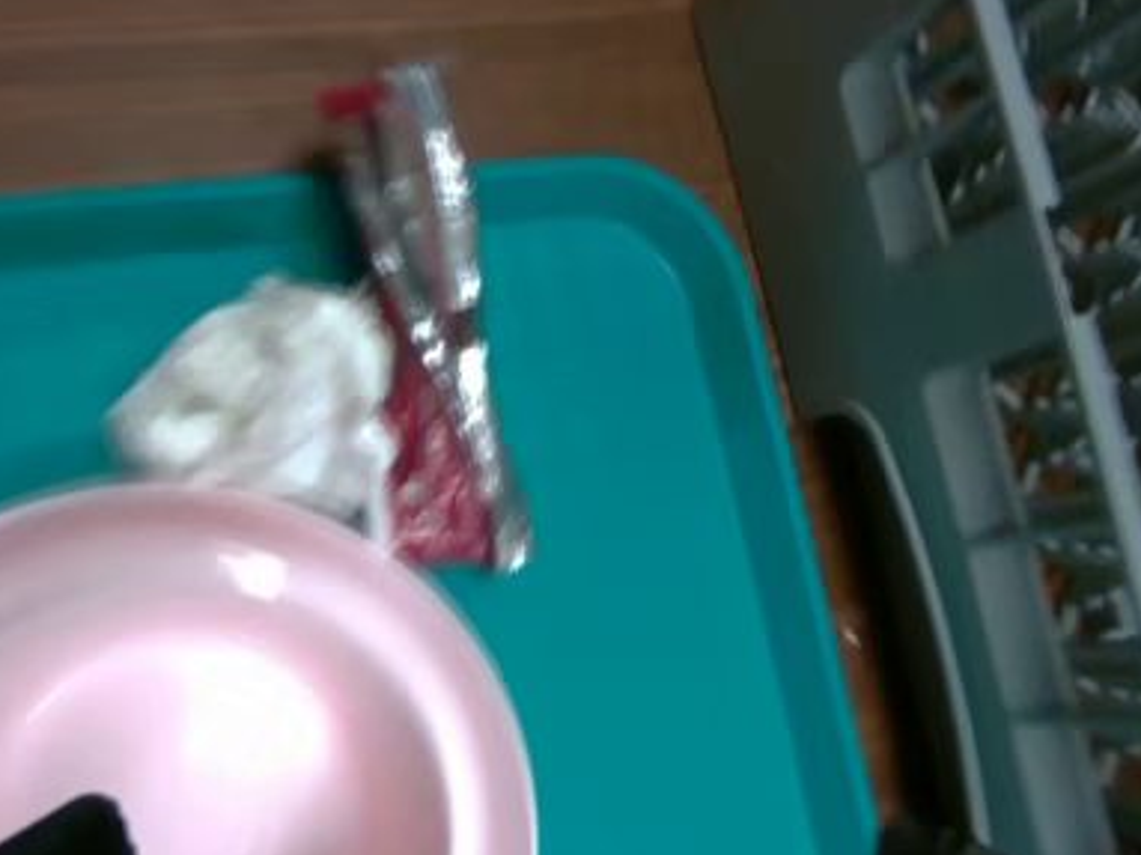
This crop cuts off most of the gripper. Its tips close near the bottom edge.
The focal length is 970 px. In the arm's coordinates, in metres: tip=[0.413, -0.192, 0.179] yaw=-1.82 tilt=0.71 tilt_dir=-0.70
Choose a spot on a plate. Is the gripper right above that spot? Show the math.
Plate: pixel (150, 647)
Going straight down, the gripper lands at: (275, 735)
Offset right in the picture ≈ -0.031 m
Offset up in the picture ≈ 0.021 m
Picture right, in the arm's axes = (cos(yaw), sin(yaw)) = (cos(-1.82), sin(-1.82)) = (-0.247, -0.969)
Picture up, in the arm's axes = (-sin(yaw), cos(yaw)) = (0.969, -0.247)
Move = offset right * picture right + offset up * picture up = -0.031 * (-0.247, -0.969) + 0.021 * (0.969, -0.247) = (0.028, 0.025) m
Goal = tip + move = (0.413, -0.192) + (0.028, 0.025) = (0.441, -0.167) m
Distance to move = sqrt(0.028^2 + 0.025^2) = 0.038 m
Lined up (within 0.02 m)? 0.038 >= 0.02, so no
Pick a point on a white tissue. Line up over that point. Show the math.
White tissue: pixel (248, 415)
Going straight down, the gripper lands at: (275, 735)
Offset right in the picture ≈ -0.013 m
Offset up in the picture ≈ 0.076 m
Picture right, in the arm's axes = (cos(yaw), sin(yaw)) = (cos(-1.82), sin(-1.82)) = (-0.247, -0.969)
Picture up, in the arm's axes = (-sin(yaw), cos(yaw)) = (0.969, -0.247)
Move = offset right * picture right + offset up * picture up = -0.013 * (-0.247, -0.969) + 0.076 * (0.969, -0.247) = (0.077, -0.006) m
Goal = tip + move = (0.413, -0.192) + (0.077, -0.006) = (0.490, -0.198) m
Distance to move = sqrt(0.077^2 + (-0.006)^2) = 0.077 m
Already lined up (within 0.02 m)? 0.077 >= 0.02, so no
